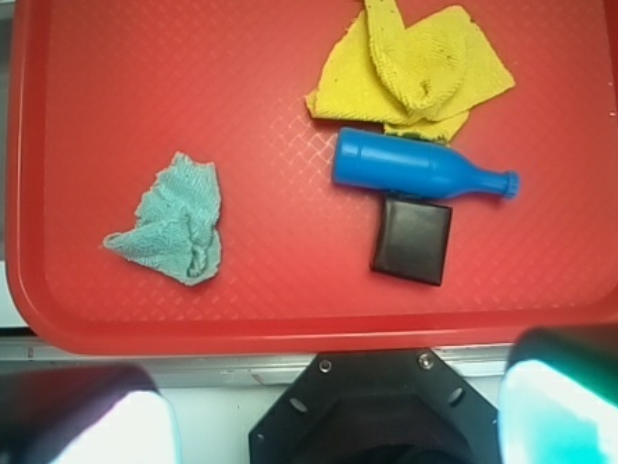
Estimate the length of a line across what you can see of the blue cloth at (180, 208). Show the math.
Actual size ≈ 6.8 cm
Opposite edges: (154, 270), (200, 163)
Apparent size = √((200 - 154)² + (270 - 163)²) = 116 px
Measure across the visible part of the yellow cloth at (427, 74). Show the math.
Actual size ≈ 10.7 cm
Opposite edges: (334, 44), (494, 97)
Apparent size = √((494 - 334)² + (97 - 44)²) = 169 px
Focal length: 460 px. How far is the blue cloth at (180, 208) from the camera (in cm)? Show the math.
Depth = focal length · actual size / apparent size = 460 · 6.8 / 116 = 27.0 cm
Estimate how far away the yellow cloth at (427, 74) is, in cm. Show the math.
Depth = focal length · actual size / apparent size = 460 · 10.7 / 169 = 29.1 cm
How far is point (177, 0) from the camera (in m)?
0.294
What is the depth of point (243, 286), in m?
0.282
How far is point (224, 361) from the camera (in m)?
0.280
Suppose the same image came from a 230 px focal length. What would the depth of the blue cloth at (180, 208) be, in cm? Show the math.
Depth = focal length · actual size / apparent size = 230 · 6.8 / 116 = 13.5 cm
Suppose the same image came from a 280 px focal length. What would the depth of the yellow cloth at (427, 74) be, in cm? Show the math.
Depth = focal length · actual size / apparent size = 280 · 10.7 / 169 = 17.7 cm
